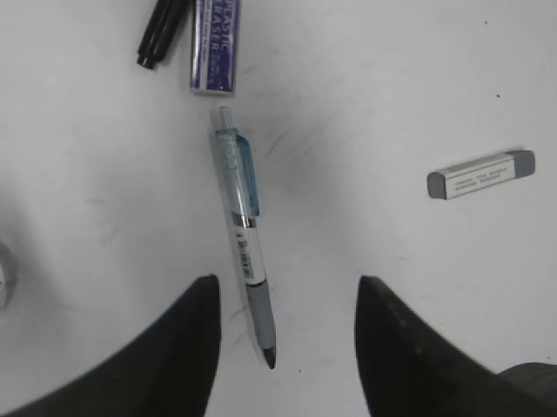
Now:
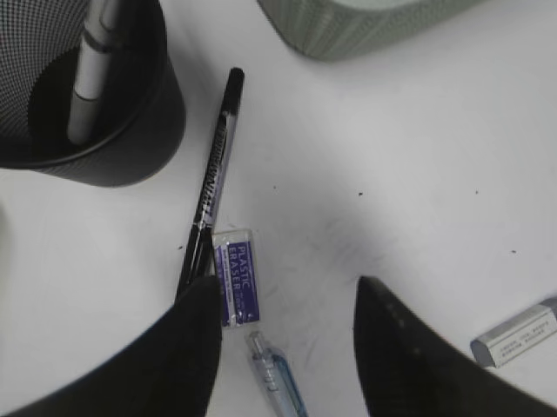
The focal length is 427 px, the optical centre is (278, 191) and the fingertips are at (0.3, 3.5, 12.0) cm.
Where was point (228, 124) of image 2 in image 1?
out of view
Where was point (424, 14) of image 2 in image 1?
out of view
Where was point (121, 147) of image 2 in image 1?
out of view
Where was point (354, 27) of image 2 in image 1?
out of view
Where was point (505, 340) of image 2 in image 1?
[461, 176]
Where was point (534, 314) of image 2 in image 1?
[496, 159]
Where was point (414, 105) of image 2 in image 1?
out of view
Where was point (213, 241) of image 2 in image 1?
out of view
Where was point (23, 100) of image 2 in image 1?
out of view
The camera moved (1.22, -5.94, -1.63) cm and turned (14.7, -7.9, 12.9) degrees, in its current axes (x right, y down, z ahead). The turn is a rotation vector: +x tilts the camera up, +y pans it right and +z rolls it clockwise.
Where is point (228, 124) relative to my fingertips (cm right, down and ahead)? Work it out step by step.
Same point in image 1: out of view, so can't triangulate
Depth ≈ 23.5 cm
Right of the camera = (x - centre x) × depth / focal length = (228 - 278) × 23.5 / 427 = -2.8 cm
Down from the camera = (y - centre y) × depth / focal length = (124 - 191) × 23.5 / 427 = -3.7 cm
From the fingertips = (right, down, depth) - fingertips = (-2.8, -3.7, 23.5) - (0.3, 3.5, 12.0) = (-3.1, -7.2, 11.5) cm
Between the fingers? no
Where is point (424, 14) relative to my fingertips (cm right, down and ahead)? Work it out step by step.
Same point in image 1: out of view, so can't triangulate
Depth ≈ 19.7 cm
Right of the camera ≈ 6.6 cm
Down from the camera ≈ -8.1 cm
From the fingertips = (right, down, depth) - fingertips = (6.6, -8.1, 19.7) - (0.3, 3.5, 12.0) = (6.3, -11.6, 7.7) cm
Between the fingers? no
